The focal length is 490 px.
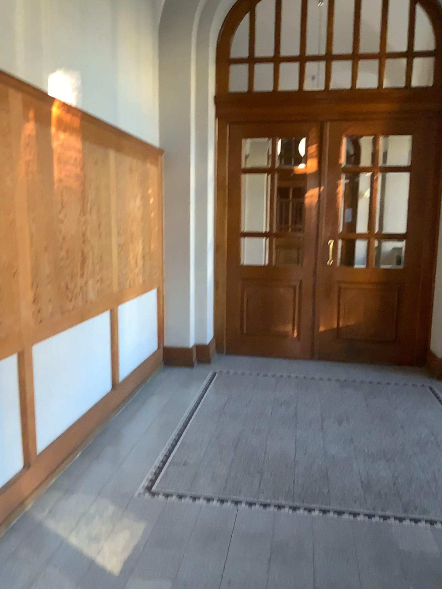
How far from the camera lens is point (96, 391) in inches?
144

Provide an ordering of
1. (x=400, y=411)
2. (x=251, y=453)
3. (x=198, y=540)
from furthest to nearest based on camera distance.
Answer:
(x=400, y=411) → (x=251, y=453) → (x=198, y=540)

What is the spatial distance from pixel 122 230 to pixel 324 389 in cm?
234

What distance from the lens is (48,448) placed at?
2.91 m

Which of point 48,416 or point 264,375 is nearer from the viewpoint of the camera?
point 48,416

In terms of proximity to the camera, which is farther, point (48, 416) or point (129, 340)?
point (129, 340)

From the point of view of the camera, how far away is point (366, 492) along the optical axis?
9.39 ft

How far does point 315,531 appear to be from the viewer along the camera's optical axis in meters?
2.49

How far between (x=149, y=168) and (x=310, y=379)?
2.58m

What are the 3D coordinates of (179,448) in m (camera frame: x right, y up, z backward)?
(-0.28, -1.11, -3.38)

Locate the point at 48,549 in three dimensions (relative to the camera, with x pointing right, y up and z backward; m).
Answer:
(-0.81, -1.24, -2.31)

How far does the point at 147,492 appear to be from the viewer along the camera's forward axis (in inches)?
111

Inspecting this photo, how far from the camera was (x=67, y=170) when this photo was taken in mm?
2982

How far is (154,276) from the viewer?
494 cm

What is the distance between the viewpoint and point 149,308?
191 inches

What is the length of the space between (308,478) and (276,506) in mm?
377

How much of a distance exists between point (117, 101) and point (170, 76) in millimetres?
1268

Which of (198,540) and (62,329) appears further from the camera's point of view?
(62,329)

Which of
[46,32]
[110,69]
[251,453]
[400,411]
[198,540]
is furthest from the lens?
[400,411]

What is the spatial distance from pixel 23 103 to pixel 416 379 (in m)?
4.20

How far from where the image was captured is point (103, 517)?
2.58m

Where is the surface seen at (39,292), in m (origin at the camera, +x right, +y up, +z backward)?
(-1.00, -0.02, -2.72)

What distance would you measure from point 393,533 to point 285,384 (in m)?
2.25
